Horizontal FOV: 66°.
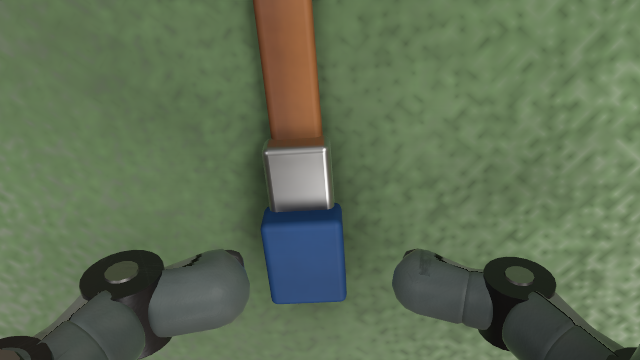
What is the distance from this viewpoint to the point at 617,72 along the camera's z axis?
0.416 feet

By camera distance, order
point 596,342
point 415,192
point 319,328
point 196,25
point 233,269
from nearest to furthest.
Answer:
1. point 596,342
2. point 233,269
3. point 196,25
4. point 415,192
5. point 319,328

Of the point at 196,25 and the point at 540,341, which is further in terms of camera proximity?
the point at 196,25

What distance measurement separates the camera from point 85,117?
0.136 metres

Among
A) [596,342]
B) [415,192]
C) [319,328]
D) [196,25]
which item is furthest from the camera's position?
[319,328]

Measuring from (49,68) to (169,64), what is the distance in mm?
32

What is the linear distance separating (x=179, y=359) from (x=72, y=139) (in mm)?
90

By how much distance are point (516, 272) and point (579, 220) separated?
0.214 ft

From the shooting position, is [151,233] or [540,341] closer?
[540,341]

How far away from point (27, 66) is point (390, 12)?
0.315 feet

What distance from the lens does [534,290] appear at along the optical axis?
0.092 meters

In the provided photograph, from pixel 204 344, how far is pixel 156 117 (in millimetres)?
87

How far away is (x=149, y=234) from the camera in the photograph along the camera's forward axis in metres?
0.154

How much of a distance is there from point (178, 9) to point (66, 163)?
5.8cm

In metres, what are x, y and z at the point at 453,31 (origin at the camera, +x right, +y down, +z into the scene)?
(0.034, -0.037, 0.123)

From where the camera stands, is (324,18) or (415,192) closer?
(324,18)

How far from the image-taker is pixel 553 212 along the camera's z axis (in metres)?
0.147

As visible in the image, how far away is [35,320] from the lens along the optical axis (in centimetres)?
17.3

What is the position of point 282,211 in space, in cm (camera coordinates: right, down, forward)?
(-1.0, 0.9, 13.5)

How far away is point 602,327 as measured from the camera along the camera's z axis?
168 mm

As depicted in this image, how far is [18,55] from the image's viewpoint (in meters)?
0.128

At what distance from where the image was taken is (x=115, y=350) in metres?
0.089

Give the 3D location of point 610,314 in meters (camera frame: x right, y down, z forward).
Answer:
(0.098, 0.045, 0.165)
